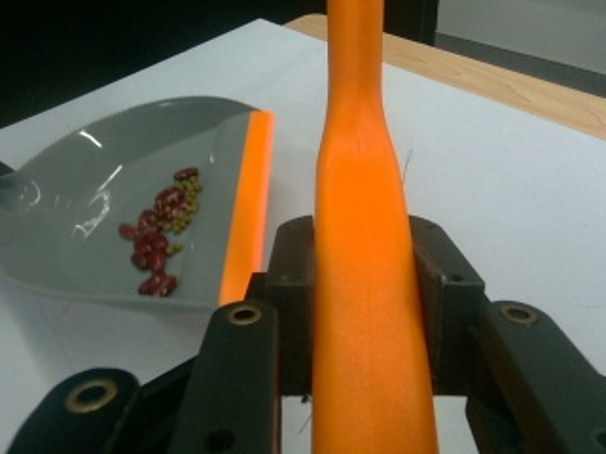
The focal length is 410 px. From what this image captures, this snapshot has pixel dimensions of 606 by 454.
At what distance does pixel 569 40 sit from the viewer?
159.0 cm

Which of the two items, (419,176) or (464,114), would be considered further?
(464,114)

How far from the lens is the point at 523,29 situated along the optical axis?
5.537 ft

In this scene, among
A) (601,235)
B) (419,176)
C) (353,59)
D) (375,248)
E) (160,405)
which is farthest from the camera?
(419,176)

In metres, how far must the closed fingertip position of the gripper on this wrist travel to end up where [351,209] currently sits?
0.020

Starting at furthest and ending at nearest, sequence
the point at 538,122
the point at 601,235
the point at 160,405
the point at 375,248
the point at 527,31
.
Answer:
the point at 527,31 > the point at 538,122 > the point at 601,235 > the point at 375,248 > the point at 160,405

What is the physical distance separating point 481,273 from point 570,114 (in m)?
0.239

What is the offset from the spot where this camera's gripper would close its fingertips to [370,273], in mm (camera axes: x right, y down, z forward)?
(1, 3, -27)

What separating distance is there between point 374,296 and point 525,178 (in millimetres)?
269

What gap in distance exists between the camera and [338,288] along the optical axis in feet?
0.274

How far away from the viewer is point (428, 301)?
7.8 centimetres

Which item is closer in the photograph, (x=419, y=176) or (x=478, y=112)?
(x=419, y=176)

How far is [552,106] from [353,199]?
0.391 metres

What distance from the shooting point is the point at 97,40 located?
536 mm

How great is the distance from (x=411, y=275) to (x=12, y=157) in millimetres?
436

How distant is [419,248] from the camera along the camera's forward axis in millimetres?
87

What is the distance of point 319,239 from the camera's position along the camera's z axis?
0.093 meters

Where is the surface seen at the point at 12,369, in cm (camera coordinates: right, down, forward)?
(-17.0, 8.4, 24.6)

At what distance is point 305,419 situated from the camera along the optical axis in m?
0.205

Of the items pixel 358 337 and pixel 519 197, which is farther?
pixel 519 197

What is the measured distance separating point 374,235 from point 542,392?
4.6 cm

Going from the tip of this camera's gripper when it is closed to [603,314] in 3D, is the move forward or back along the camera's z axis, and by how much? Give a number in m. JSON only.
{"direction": "forward", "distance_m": 0.108}

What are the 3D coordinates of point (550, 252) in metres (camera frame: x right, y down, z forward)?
(0.156, 0.016, 0.252)

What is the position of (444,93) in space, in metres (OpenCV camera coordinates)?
(0.136, -0.128, 0.390)

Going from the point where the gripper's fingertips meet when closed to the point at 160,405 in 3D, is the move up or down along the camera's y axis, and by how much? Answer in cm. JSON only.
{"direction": "down", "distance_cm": 2.1}

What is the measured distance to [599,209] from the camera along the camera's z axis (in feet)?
0.888

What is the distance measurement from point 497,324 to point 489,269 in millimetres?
201
